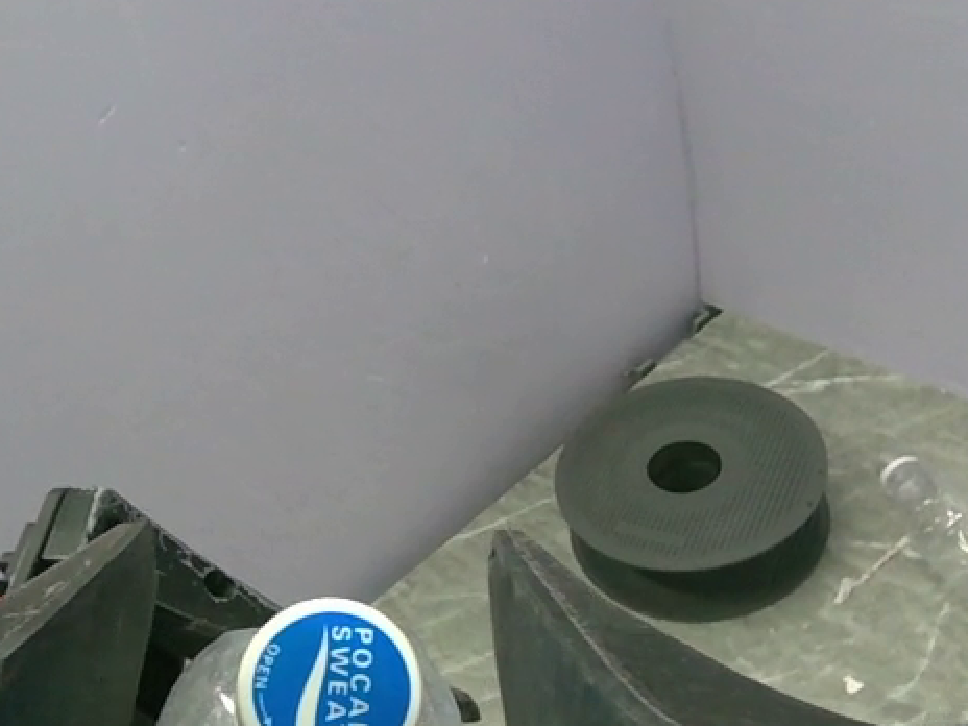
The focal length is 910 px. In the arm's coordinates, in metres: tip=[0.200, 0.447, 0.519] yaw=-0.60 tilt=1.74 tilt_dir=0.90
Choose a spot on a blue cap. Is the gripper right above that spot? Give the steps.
Blue cap: at (326, 670)
Going straight down, the gripper lands: below the picture
Offset right in the picture ~ -0.002 m
Offset up in the picture ~ -0.017 m, after correcting for the viewing angle (in raw pixels, the point is above the landing spot)
Picture right, in the arm's axes = (cos(yaw), sin(yaw)) = (cos(-0.60), sin(-0.60)) = (0.825, -0.565)
Picture up, in the arm's axes = (-sin(yaw), cos(yaw)) = (0.565, 0.825)
Move = offset right * picture right + offset up * picture up = -0.002 * (0.825, -0.565) + (-0.017) * (0.565, 0.825) = (-0.011, -0.013) m
New position = tip + move = (0.200, 0.447) + (-0.011, -0.013) = (0.189, 0.434) m
Length of the move = sqrt((-0.011)**2 + (-0.013)**2) = 0.017 m
Lined up (within 0.02 m)? 0.017 < 0.02, so yes
